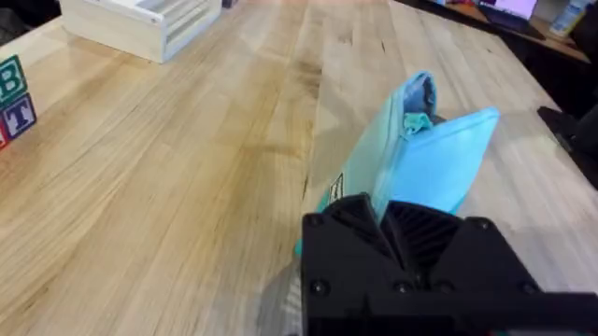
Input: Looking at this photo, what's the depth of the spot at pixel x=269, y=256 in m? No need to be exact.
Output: The depth is 0.25 metres.
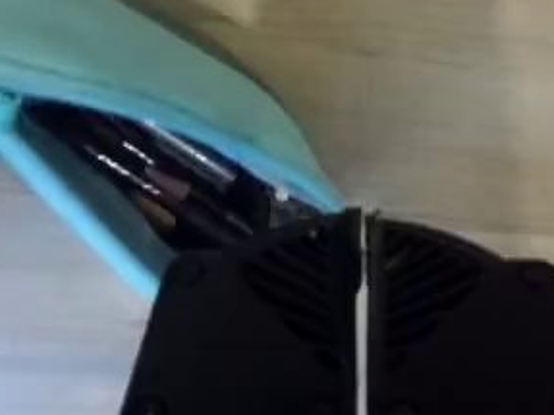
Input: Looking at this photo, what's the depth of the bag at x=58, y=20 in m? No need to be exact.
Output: The depth is 0.26 metres.
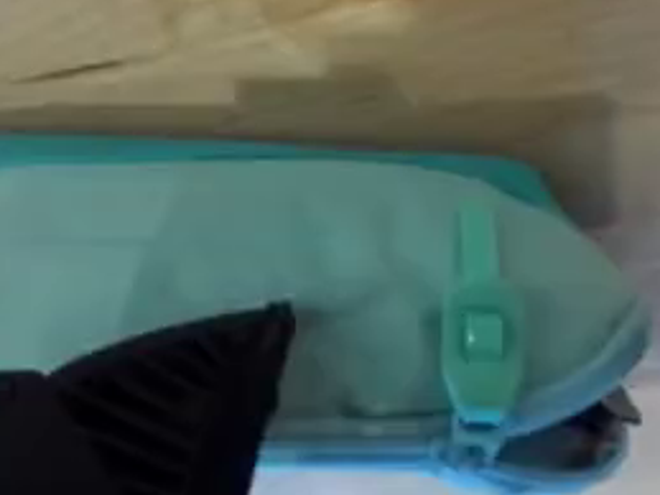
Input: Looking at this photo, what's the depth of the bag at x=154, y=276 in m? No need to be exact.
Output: The depth is 0.23 metres.
